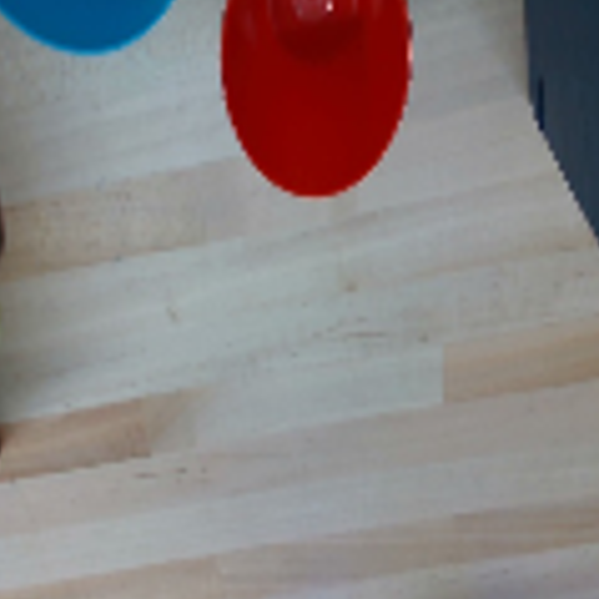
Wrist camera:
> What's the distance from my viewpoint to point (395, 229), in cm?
35.0 centimetres
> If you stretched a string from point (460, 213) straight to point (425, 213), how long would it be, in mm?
19 millimetres
